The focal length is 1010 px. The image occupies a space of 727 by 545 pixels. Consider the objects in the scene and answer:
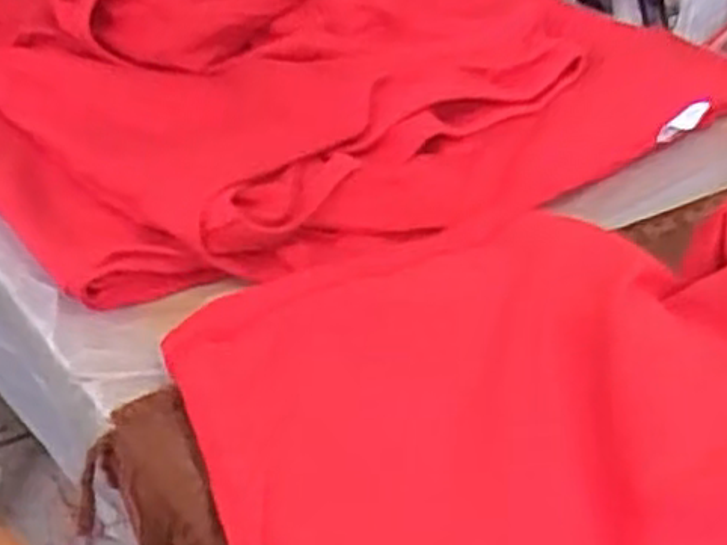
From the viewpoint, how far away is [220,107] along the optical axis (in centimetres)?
57.8

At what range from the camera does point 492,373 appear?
0.39 metres

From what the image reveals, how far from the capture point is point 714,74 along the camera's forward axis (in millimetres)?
622

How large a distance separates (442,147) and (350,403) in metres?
0.21

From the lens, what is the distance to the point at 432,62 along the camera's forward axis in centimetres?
61.7

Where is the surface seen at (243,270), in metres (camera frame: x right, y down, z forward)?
(-0.058, -0.001, 0.489)

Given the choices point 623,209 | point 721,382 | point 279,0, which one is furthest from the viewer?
point 279,0

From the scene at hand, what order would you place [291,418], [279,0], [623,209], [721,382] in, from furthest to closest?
[279,0] > [623,209] > [291,418] > [721,382]

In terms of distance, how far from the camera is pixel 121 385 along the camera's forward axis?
1.399 ft

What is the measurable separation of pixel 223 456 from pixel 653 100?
34.9 centimetres

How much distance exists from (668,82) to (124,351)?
1.183 feet

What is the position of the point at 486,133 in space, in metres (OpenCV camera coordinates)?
(0.070, -0.079, 0.577)

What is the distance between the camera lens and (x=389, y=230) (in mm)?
510

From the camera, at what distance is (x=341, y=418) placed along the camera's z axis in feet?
1.27

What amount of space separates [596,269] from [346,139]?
0.18 metres

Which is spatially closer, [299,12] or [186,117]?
[186,117]

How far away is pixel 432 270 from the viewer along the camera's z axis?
1.465ft

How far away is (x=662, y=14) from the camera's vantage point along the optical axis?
27.71 inches

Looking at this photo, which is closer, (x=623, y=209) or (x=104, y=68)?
(x=623, y=209)

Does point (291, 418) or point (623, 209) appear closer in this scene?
point (291, 418)

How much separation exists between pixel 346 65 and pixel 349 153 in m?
0.09

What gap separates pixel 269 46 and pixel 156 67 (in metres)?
0.08

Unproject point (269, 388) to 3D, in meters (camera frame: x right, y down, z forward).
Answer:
(-0.038, 0.047, 0.406)
